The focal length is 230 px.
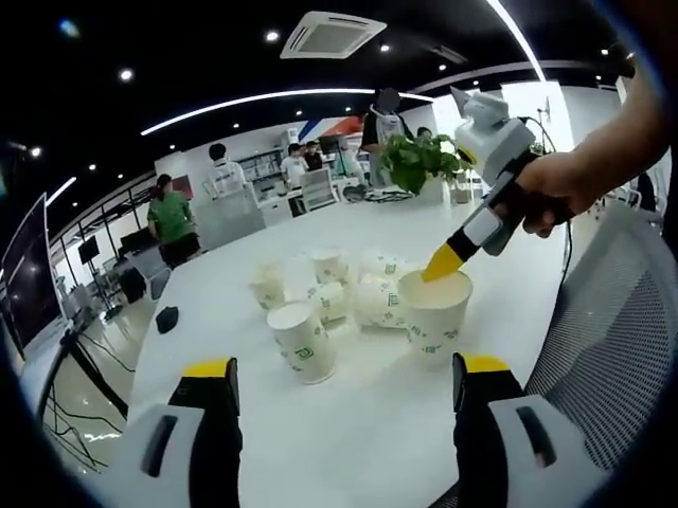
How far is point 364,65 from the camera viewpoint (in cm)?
320.2

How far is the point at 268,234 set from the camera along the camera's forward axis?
1.018 meters

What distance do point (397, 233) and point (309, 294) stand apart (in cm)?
39.1

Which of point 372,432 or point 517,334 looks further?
point 517,334

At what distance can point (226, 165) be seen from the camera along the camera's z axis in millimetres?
2119

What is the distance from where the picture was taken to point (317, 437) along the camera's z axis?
0.161 m

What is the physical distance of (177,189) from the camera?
229.7 cm

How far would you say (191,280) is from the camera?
66.9cm

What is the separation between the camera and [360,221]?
2.710 ft

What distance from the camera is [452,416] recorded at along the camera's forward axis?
0.487 feet

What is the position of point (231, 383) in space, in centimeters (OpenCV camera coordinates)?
(-5.1, 6.0, 7.9)

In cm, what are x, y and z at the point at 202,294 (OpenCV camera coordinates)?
(-39.7, 11.8, 52.9)

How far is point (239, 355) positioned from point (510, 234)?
1.233ft

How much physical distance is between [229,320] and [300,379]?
0.237 m

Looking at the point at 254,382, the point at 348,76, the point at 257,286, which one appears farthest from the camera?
the point at 348,76

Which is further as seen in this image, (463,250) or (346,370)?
(346,370)

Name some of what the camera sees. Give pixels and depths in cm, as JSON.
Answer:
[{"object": "upright paper cup", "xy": [436, 313], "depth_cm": 17.5}, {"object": "potted plant", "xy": [423, 162], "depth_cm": 75.8}, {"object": "white table", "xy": [350, 445], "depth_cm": 14.9}]

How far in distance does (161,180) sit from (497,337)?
252.0 cm
